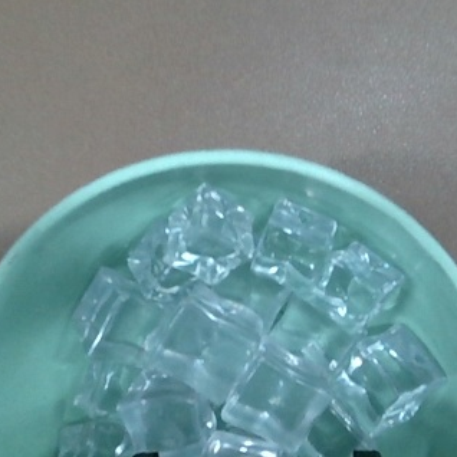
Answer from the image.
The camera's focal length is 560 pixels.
- Assuming the green bowl seen at x=17, y=370 stays put, should the ice cube seen at x=209, y=229 be carried down or up in the picture to reach it?
= down
- For the green bowl seen at x=17, y=370 to end up at the ice cube seen at x=209, y=229, does it shift right or left?
= right
- Based on the photo, is the ice cube seen at x=209, y=229 too wide to grip with fingers that open to 2 in?
= No
